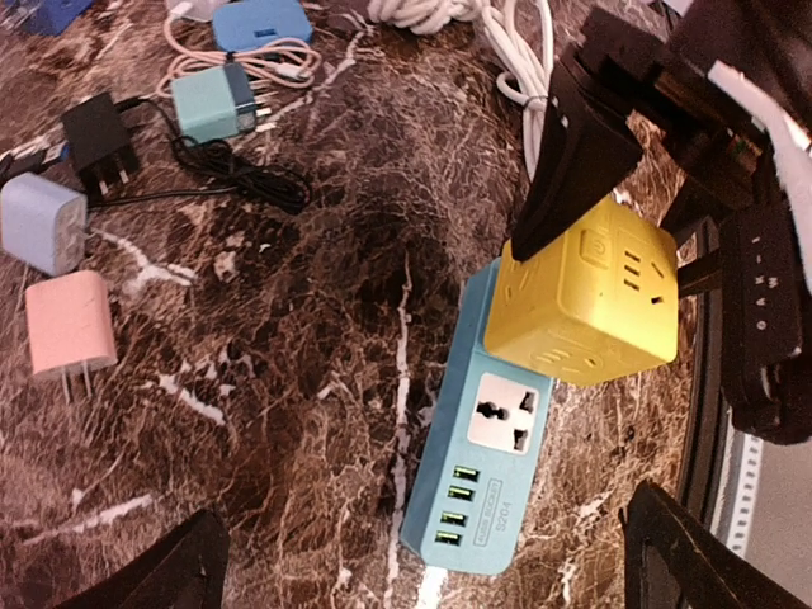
**Question:** Which border of the frame, right or left, lies furthest from the yellow cube adapter?
**Answer:** Left.

**Question:** Would lifting the yellow cube adapter straight up in the picture leave it on the left side of the image?
**Answer:** No.

